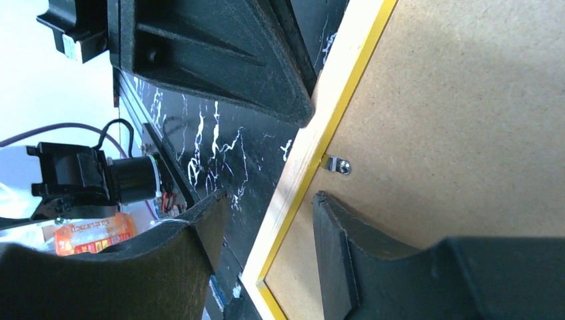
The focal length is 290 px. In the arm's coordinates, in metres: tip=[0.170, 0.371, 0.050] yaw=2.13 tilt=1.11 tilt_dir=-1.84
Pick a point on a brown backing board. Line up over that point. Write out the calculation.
Brown backing board: pixel (450, 136)
Spot straight below the gripper: (293, 192)
Error right in the image: about 0.076 m
Error up in the image: about 0.034 m
Image right, in the arm's axes = (cos(yaw), sin(yaw)) = (cos(2.13), sin(2.13)) = (-0.531, 0.848)
Image up, in the arm's axes = (-sin(yaw), cos(yaw)) = (-0.848, -0.531)
Move = error right * image right + error up * image up = 0.076 * (-0.531, 0.848) + 0.034 * (-0.848, -0.531) = (-0.069, 0.046) m
Target = tip + move = (0.170, 0.371) + (-0.069, 0.046) = (0.101, 0.417) m
Distance to move = sqrt((-0.069)^2 + 0.046^2) = 0.083 m
Already lined up (within 0.02 m)? 0.083 >= 0.02, so no
